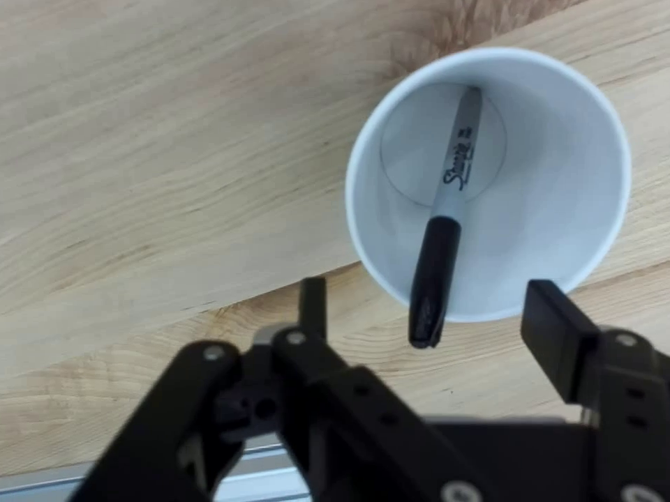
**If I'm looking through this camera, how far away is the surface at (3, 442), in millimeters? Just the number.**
352

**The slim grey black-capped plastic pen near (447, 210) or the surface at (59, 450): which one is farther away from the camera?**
surface at (59, 450)

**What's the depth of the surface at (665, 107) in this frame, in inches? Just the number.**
9.9

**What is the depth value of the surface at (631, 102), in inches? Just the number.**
9.9

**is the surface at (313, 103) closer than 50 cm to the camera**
Yes

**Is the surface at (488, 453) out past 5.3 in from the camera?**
No

